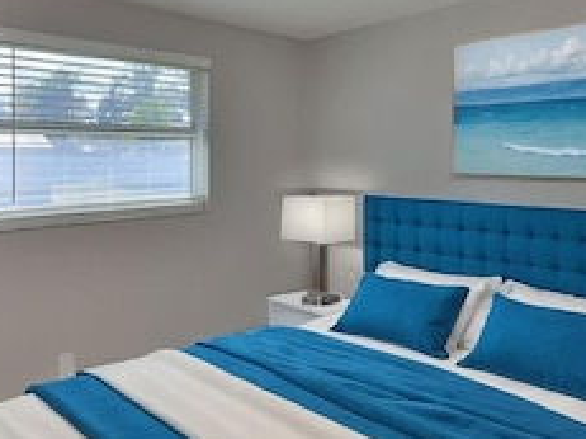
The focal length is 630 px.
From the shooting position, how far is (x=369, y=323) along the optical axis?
126 inches

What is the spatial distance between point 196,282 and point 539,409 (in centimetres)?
206

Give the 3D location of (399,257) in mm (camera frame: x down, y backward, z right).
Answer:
(179, -3830, 564)

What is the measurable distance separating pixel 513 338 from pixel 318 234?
1321 millimetres

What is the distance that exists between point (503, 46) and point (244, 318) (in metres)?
2.25

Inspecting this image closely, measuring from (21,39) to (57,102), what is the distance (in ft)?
1.24

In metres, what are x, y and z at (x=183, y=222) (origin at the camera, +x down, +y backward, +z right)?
(-0.01, -3.77, -0.68)

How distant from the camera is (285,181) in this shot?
4.38m

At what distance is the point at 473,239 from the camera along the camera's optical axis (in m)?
3.51

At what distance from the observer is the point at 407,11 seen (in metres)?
3.63

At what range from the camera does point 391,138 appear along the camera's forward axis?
3.90m

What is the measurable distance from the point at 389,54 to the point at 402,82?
7.9 inches

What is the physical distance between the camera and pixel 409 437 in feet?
7.05

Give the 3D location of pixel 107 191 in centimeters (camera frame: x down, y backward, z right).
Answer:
(-17, -340, -104)

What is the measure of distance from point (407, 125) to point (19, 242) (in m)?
2.25

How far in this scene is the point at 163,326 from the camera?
3736 mm

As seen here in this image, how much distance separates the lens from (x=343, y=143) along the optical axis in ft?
13.7

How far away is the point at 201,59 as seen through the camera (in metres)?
3.69
